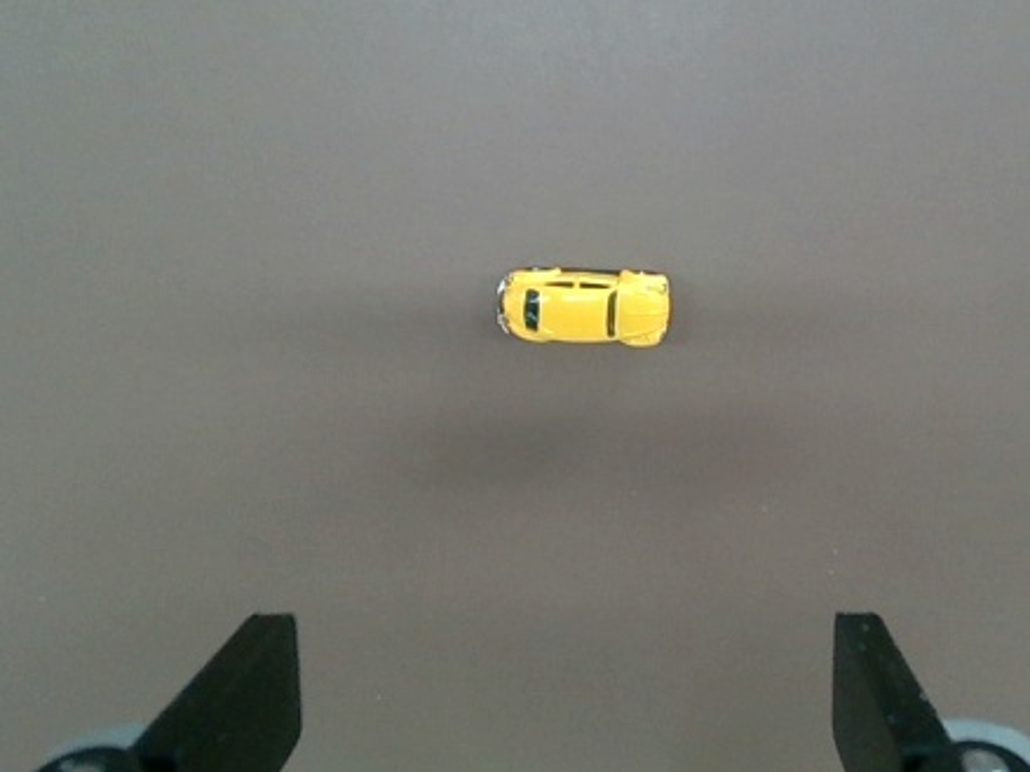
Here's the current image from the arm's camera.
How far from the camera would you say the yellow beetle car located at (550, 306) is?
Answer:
56 centimetres
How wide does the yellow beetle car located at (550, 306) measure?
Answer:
4 centimetres
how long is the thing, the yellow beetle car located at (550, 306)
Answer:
11 centimetres
